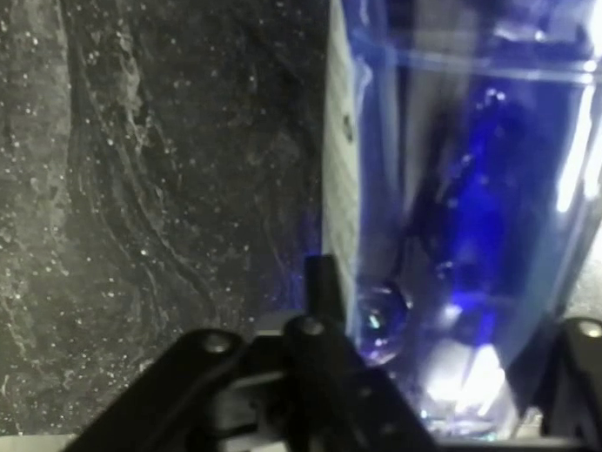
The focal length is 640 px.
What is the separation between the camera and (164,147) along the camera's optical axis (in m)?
0.214

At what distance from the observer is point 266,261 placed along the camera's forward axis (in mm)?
237

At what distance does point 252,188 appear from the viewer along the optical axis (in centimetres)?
22.2

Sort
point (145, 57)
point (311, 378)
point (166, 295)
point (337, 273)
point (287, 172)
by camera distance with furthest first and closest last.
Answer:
1. point (166, 295)
2. point (287, 172)
3. point (145, 57)
4. point (337, 273)
5. point (311, 378)

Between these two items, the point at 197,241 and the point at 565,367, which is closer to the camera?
the point at 565,367

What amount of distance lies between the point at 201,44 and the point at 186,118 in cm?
2.5

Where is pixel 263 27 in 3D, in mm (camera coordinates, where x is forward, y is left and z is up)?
(195, 12, 61)

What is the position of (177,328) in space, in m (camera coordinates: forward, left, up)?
(0.251, 0.049, -0.040)

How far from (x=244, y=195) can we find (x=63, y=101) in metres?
0.066

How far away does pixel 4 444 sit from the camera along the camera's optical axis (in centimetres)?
28.1

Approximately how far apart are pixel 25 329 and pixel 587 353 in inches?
8.22

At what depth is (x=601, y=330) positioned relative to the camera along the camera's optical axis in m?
0.126

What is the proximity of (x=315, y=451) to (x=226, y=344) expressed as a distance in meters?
0.025

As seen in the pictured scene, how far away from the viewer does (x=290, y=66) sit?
201 millimetres

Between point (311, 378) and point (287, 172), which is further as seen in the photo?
point (287, 172)

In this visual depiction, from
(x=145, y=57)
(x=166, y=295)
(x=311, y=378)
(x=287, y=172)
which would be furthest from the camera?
(x=166, y=295)

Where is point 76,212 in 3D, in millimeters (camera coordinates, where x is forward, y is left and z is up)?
(225, 79, 5)

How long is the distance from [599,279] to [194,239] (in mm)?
153

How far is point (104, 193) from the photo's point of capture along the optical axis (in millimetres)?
222

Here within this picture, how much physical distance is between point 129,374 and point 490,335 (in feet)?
0.539

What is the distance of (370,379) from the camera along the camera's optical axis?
10.2 centimetres

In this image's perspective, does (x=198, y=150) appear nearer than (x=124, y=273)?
Yes

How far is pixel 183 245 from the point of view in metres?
0.233
